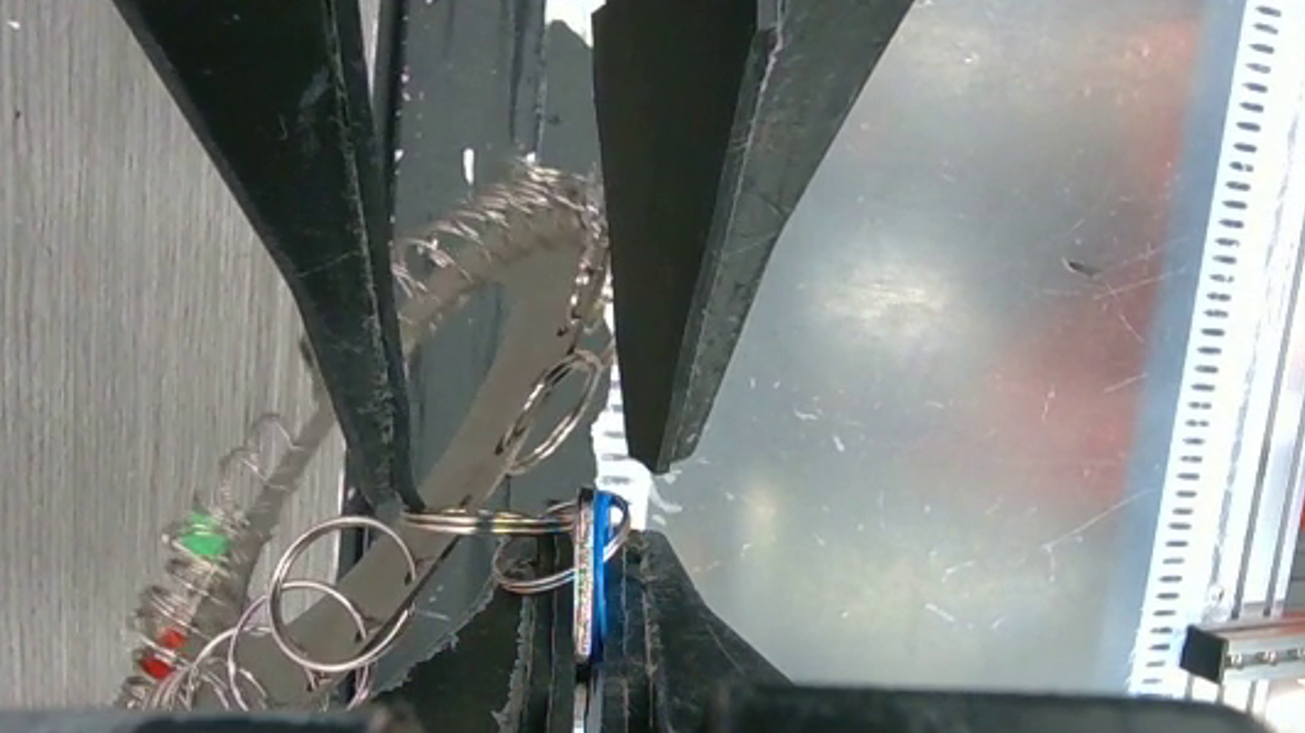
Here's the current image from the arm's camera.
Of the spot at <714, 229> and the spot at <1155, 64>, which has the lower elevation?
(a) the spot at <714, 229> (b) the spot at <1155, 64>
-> b
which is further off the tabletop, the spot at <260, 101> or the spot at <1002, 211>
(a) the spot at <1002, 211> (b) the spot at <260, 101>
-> b
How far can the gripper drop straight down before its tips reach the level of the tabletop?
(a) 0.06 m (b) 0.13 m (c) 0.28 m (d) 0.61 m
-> c
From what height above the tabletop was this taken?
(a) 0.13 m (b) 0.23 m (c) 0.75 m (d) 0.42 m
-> d
